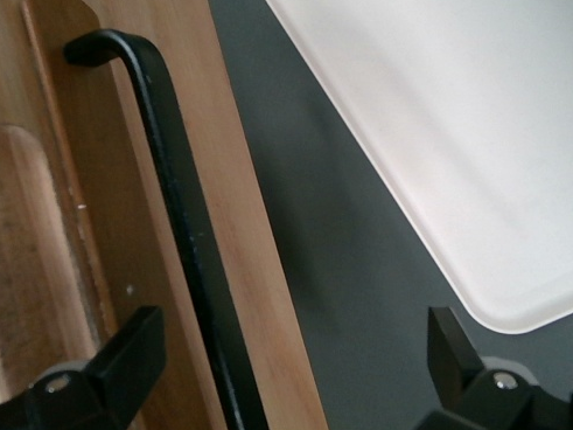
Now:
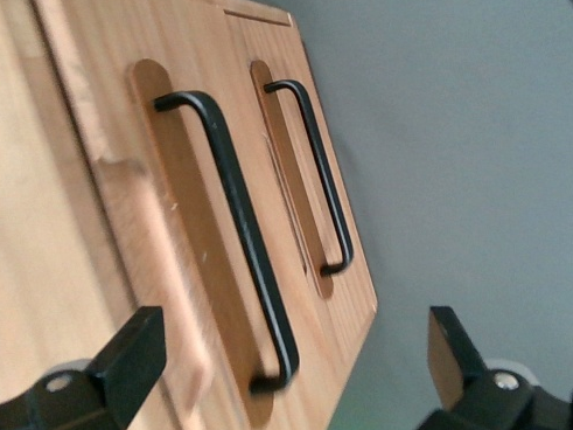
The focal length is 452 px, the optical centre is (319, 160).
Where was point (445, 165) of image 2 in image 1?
hidden
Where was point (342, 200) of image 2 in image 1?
hidden
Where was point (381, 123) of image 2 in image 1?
hidden
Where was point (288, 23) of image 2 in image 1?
hidden
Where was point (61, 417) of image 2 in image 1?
on the gripper
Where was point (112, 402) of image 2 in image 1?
on the gripper
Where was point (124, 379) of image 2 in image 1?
on the gripper
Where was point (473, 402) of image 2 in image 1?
on the gripper
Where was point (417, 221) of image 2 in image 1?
hidden
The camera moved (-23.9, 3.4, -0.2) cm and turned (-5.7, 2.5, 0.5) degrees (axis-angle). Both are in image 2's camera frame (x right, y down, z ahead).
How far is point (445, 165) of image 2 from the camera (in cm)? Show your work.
Same point in image 1: hidden, so can't triangulate
Depth: about 45.5 cm
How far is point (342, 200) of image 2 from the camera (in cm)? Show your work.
Same point in image 1: hidden, so can't triangulate
Depth: about 47.5 cm
